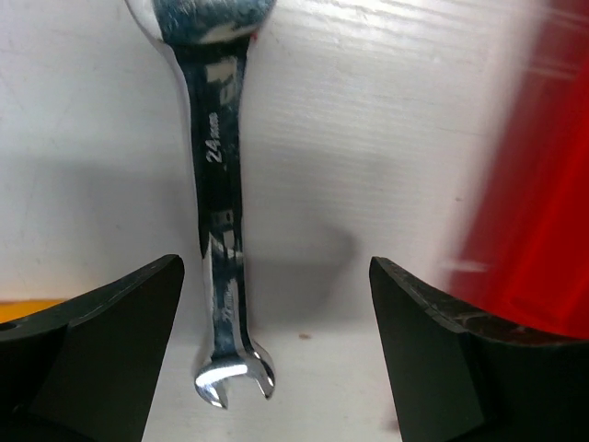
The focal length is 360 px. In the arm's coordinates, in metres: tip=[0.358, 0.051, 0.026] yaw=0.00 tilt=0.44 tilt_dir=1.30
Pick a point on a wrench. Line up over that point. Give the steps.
Wrench: at (224, 230)
Going straight down, the gripper lands at: (272, 251)
Offset right in the image ≈ -0.020 m
Offset up in the image ≈ 0.015 m
Image right, in the arm's axes = (cos(yaw), sin(yaw)) = (cos(0.00), sin(0.00)) = (1.000, 0.000)
Image up, in the arm's axes = (-sin(yaw), cos(yaw)) = (0.000, 1.000)
Move = offset right * image right + offset up * image up = -0.020 * (1.000, 0.000) + 0.015 * (0.000, 1.000) = (-0.020, 0.015) m
New position = tip + move = (0.358, 0.051) + (-0.020, 0.015) = (0.338, 0.066) m
Length of the move = sqrt((-0.020)^2 + 0.015^2) = 0.025 m
Lined up before moving (within 0.02 m)? 0.025 >= 0.02, so no
